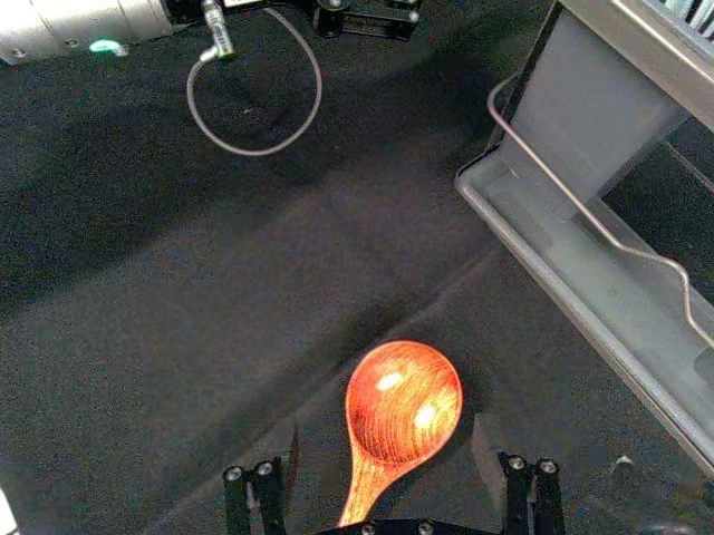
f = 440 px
> please estimate depth for the spot at (282, 449)
approximately 0.144 metres
> How far back from the lens is the spot at (433, 244)?
approximately 0.292 metres
> Camera-to-spot at (28, 89) range?
approximately 0.331 metres
> What distance separates the spot at (189, 330) from the camera?
approximately 0.275 metres
> Please tell me the depth of the spot at (672, 347) as seen from the camera.
approximately 0.261 metres
